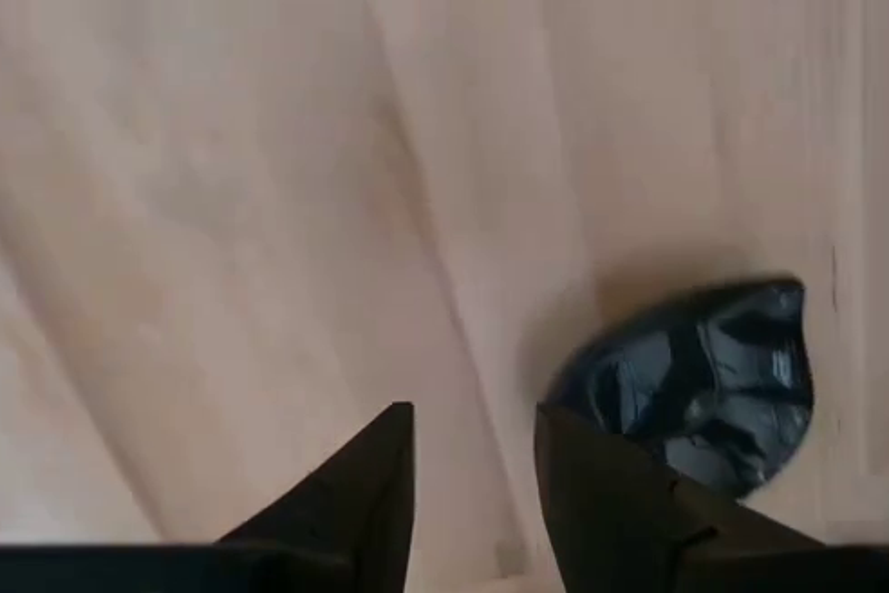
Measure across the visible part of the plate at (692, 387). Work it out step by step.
True size ≈ 6.6 cm
Edges: (630, 319), (810, 415)
Size in the image = √((810 - 630)² + (415 - 319)²) = 204 px
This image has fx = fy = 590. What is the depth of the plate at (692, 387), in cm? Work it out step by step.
Depth = focal length × true size / size in the image = 590 × 6.6 / 204 = 19.1 cm
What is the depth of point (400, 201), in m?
0.18
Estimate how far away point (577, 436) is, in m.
0.09
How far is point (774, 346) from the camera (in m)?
0.18
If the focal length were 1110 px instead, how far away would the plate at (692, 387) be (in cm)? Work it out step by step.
Depth = focal length × true size / size in the image = 1110 × 6.6 / 204 = 35.9 cm
